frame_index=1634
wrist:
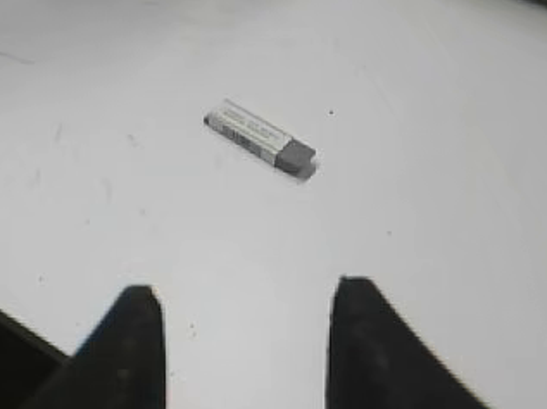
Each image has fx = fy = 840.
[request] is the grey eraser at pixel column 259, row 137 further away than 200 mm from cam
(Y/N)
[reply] Y
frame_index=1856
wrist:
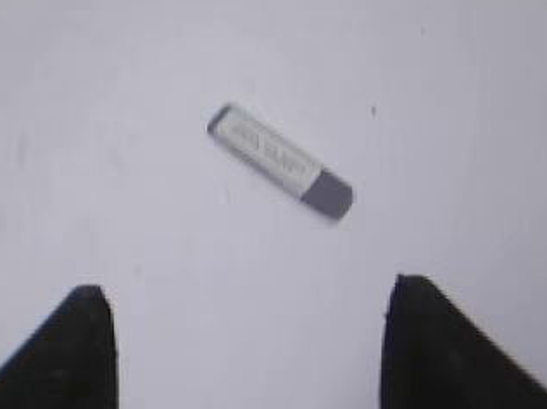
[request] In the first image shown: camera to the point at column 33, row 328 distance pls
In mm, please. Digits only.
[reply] 372
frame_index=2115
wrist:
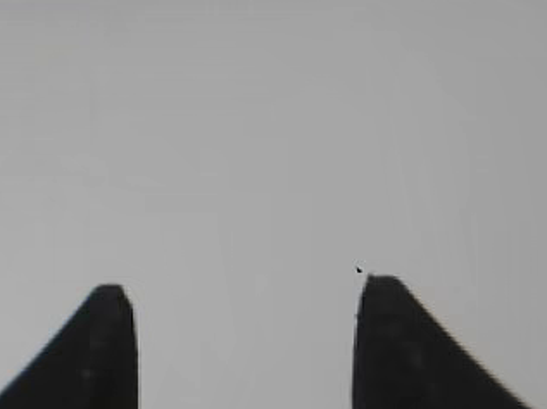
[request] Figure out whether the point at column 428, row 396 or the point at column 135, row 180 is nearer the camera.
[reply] point at column 428, row 396
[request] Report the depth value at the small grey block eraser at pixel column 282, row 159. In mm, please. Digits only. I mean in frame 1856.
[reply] 332
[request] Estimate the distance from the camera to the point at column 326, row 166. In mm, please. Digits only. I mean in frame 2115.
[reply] 426
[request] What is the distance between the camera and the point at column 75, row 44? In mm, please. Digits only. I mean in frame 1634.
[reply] 477
